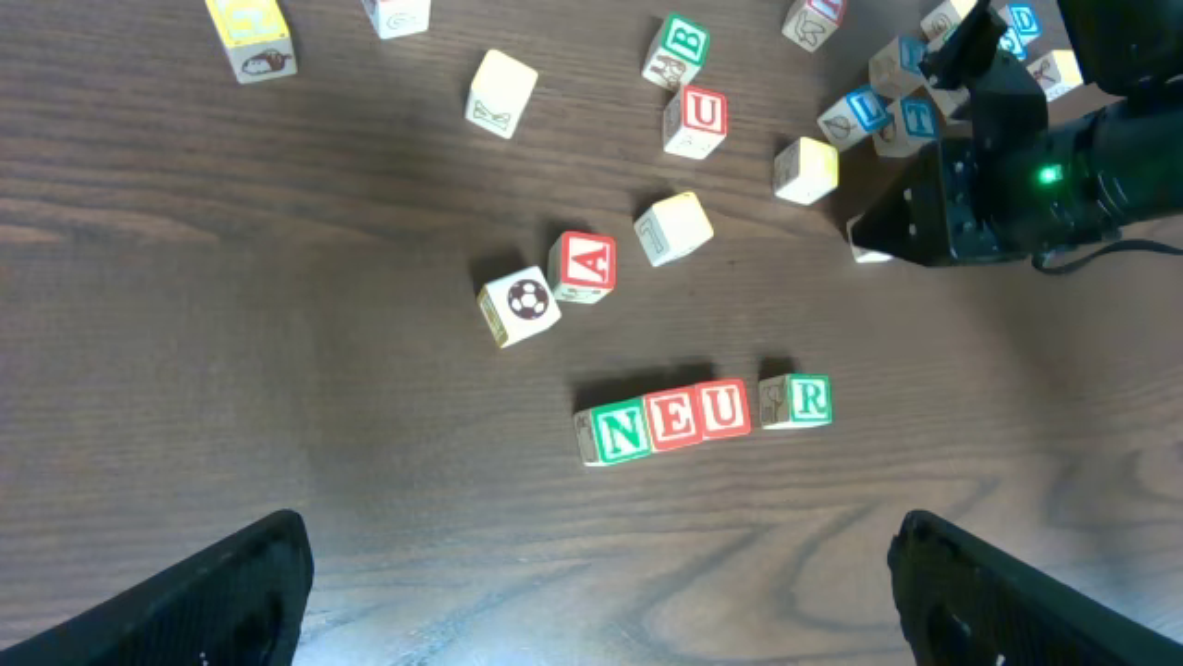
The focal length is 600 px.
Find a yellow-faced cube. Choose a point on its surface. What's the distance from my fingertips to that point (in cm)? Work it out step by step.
Where the fingertips would meet: pixel (590, 547), depth ≈ 9.5 cm
Yellow-faced cube: pixel (806, 163), depth ≈ 38.4 cm
Ahead = object depth - fingertip depth = 38.4 - 9.5 = 28.9 cm
Right of the fingertips ≈ 13.6 cm
Down from the fingertips ≈ -14.3 cm
Straight-line distance = √(ahead² + right² + down²) = √(28.9² + 13.6² + (-14.3)²) = 35.0 cm
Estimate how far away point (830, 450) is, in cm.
38.0
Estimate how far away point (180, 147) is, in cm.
29.3
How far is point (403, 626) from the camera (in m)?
0.281
